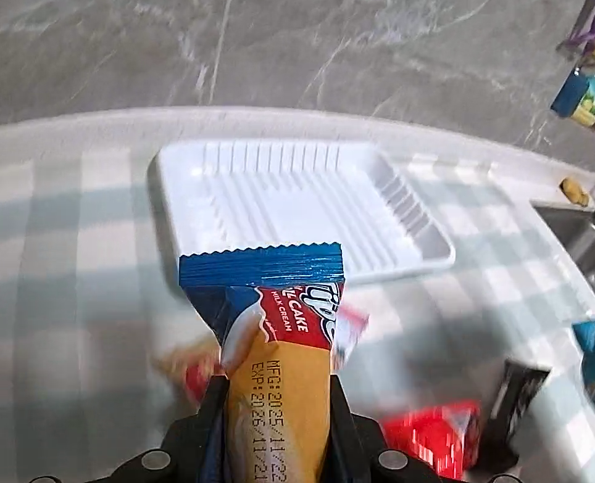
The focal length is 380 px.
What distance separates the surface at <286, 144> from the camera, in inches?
about 17.2 in
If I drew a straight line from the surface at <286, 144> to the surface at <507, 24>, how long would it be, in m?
about 0.377 m
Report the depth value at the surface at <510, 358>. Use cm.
about 33.7 cm
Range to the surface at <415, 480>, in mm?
about 65 mm
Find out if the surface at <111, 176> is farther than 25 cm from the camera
yes
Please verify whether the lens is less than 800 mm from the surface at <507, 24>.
yes
